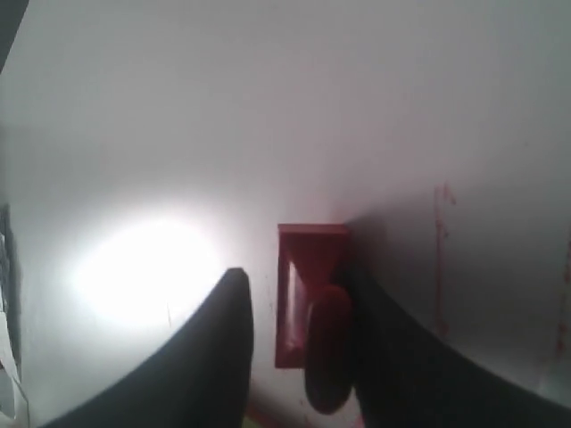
1. Find out if the spot at (416, 50) is farther than 0.09 meters from the camera
[a] No
[b] Yes
[b] Yes
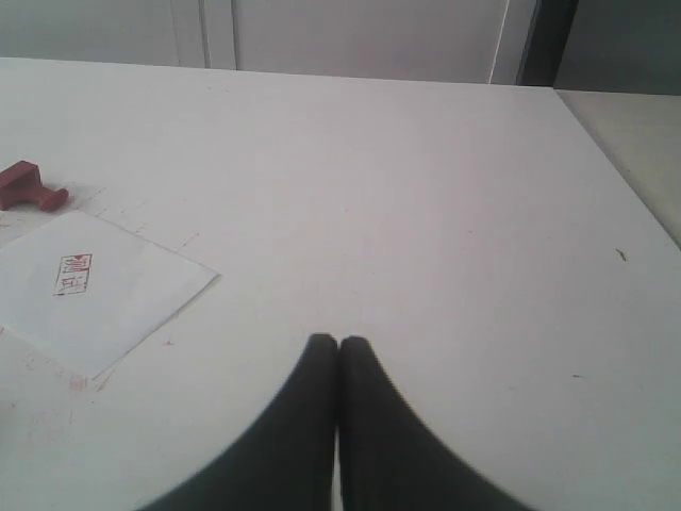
2. Find out if the spot at (150, 470) is farther than 0.1 meters from the camera
[a] Yes
[b] No
[a] Yes
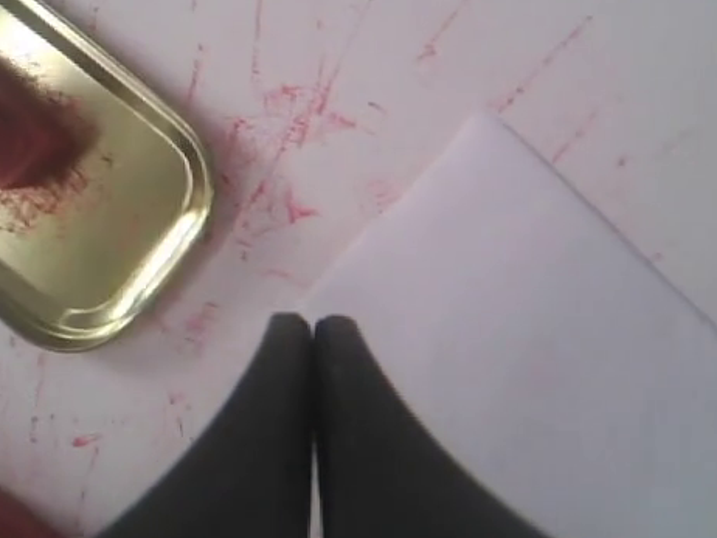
3. Find out if the spot at (69, 382) is farther than 0.12 meters from the camera
[a] No
[b] Yes
[b] Yes
